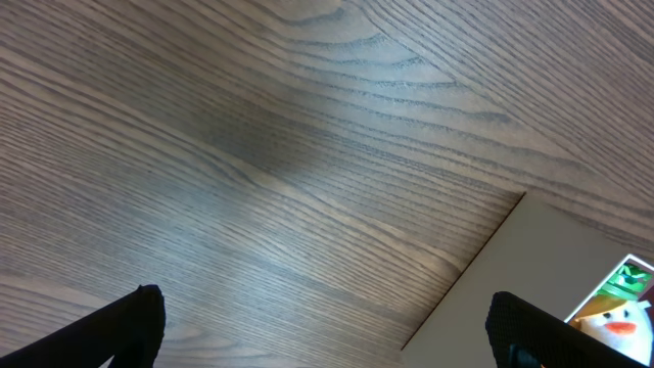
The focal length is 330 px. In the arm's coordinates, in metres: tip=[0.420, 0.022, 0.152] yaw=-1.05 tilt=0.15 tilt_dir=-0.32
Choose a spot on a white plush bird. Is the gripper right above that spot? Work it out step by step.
White plush bird: pixel (614, 321)
Spot straight below the gripper: (302, 156)
Offset right in the image ≈ 0.258 m
Offset up in the image ≈ -0.137 m
Image right, in the arm's axes = (cos(yaw), sin(yaw)) = (cos(-1.05), sin(-1.05)) = (0.498, -0.867)
Image up, in the arm's axes = (-sin(yaw), cos(yaw)) = (0.867, 0.498)
Move = offset right · image right + offset up · image up = 0.258 · (0.498, -0.867) + (-0.137) · (0.867, 0.498) = (0.010, -0.292) m
Target = tip + move = (0.420, 0.022) + (0.010, -0.292) = (0.430, -0.270) m
Distance to move = √(0.010² + (-0.292)²) = 0.292 m
Lined up (within 0.02 m)? 0.292 ≥ 0.02, so no
